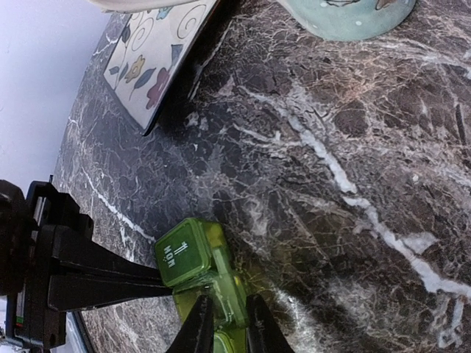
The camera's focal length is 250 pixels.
Q1. the lid at x=182, y=251 less than 0.087 m from the end effector fingertips
A1. Yes.

